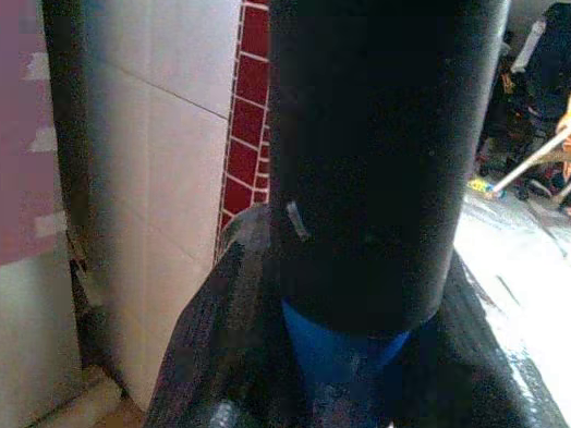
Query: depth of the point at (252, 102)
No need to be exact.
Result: 20 in
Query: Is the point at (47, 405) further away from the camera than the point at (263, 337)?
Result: yep
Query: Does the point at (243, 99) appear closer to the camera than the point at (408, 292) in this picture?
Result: nope
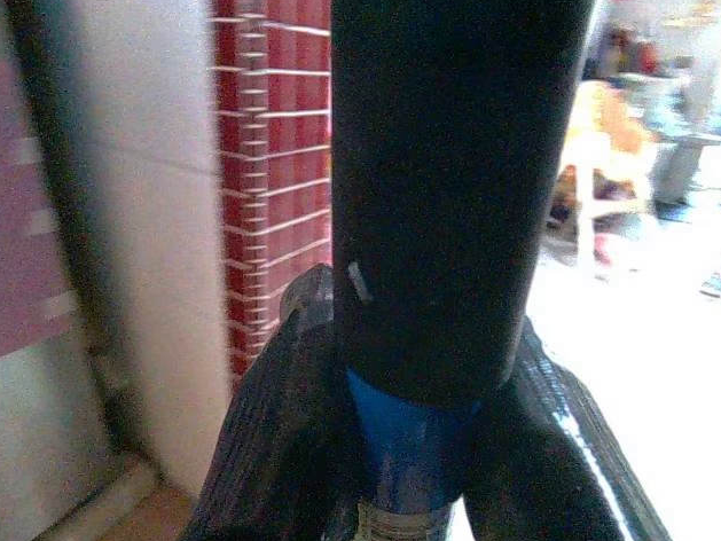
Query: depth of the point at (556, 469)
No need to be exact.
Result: 2 in
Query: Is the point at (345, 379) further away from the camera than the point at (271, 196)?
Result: nope
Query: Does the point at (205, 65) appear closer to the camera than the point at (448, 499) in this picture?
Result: nope
